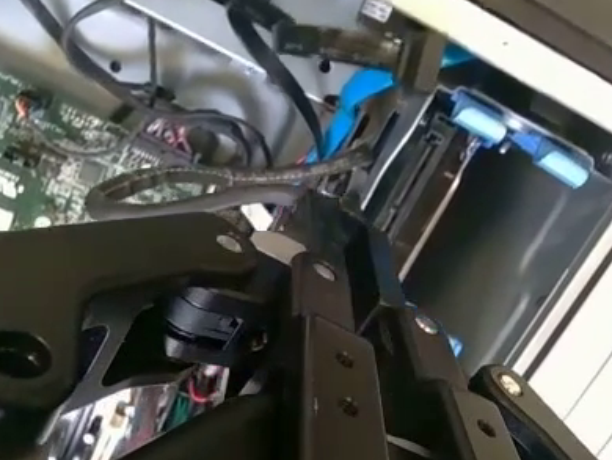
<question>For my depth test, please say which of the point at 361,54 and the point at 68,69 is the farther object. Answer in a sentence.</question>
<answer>Out of the point at 361,54 and the point at 68,69, the one further from the camera is the point at 68,69.</answer>
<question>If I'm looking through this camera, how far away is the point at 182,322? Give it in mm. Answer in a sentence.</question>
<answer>The distance from the camera to the point at 182,322 is 106 millimeters.</answer>
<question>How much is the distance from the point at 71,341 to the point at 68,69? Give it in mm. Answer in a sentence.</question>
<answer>The straight-line distance between the point at 71,341 and the point at 68,69 is 281 millimeters.</answer>
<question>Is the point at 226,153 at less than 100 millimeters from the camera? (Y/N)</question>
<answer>N</answer>
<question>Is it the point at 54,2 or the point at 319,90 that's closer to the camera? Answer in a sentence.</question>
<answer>Comparing the point at 54,2 and the point at 319,90, the smaller distance from the camera belongs to the point at 319,90.</answer>
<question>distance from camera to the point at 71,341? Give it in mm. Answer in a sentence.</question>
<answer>Along the camera's viewing axis, the point at 71,341 is 75 millimeters out.</answer>
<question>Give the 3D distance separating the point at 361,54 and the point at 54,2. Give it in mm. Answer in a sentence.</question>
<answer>The segment joining the point at 361,54 and the point at 54,2 has a length of 219 millimeters.</answer>
